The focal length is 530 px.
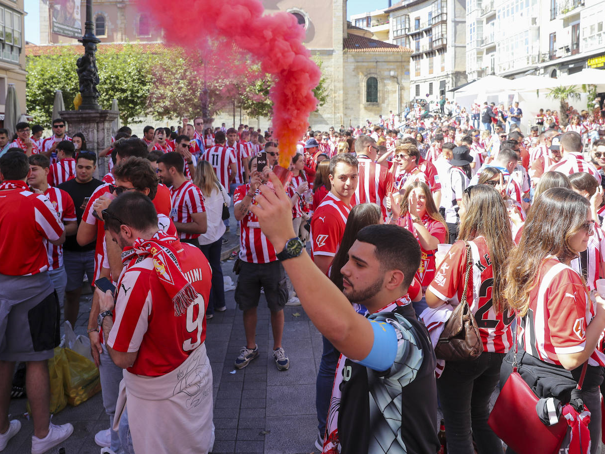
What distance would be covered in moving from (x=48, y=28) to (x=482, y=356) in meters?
9.26

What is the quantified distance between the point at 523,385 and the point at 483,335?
44 cm

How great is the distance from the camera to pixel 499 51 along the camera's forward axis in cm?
4889

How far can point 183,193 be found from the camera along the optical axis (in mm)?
5785

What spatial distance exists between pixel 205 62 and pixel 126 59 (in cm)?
2069

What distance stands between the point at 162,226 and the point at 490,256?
227 cm

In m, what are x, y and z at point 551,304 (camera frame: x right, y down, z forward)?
(1.31, 0.40, 2.76)

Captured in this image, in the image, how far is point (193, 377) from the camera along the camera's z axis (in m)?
3.12

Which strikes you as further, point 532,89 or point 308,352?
point 532,89

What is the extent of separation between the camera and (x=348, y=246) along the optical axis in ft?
11.2

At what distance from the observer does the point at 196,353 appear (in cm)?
319

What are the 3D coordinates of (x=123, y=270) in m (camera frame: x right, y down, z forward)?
(-1.01, 0.24, 2.98)

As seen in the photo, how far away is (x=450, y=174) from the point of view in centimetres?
802

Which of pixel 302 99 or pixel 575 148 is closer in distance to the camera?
pixel 302 99

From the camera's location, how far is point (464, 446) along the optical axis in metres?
3.24

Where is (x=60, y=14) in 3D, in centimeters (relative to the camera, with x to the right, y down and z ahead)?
(-408, -358, 891)

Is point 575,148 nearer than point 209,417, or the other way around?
point 209,417

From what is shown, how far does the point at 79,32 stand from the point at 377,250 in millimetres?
10132

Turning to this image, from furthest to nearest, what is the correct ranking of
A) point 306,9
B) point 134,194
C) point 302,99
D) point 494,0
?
point 494,0, point 306,9, point 302,99, point 134,194

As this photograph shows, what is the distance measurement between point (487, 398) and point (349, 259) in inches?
75.0

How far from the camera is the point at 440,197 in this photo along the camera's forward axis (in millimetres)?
7406

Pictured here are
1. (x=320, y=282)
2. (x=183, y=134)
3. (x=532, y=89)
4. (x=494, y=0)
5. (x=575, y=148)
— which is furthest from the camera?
(x=494, y=0)

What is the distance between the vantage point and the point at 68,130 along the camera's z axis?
35.3ft
